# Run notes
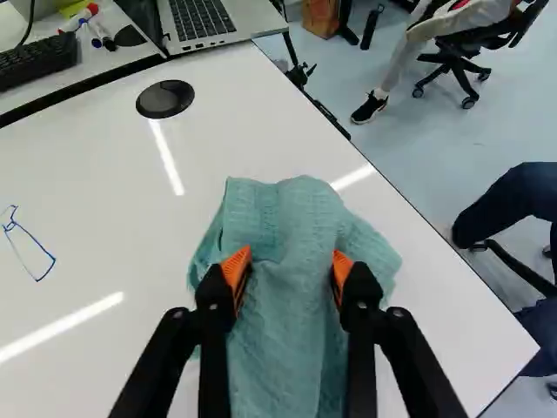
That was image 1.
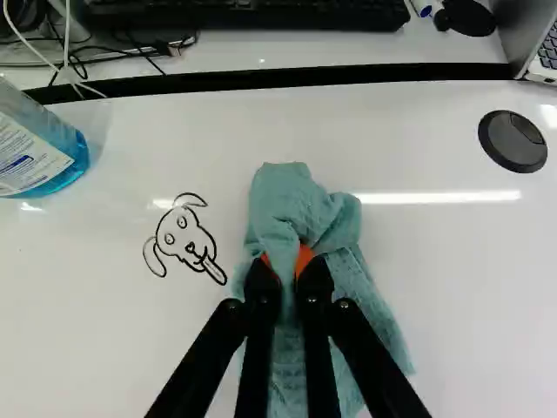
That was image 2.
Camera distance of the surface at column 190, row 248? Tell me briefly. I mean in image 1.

It's 0.222 m away.

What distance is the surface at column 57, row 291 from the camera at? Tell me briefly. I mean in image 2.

0.207 m or so.

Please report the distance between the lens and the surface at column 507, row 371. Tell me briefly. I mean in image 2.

I'd estimate 0.186 m.

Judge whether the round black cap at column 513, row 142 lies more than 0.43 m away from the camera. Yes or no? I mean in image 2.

no

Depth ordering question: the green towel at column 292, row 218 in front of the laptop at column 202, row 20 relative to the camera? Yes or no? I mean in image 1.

yes

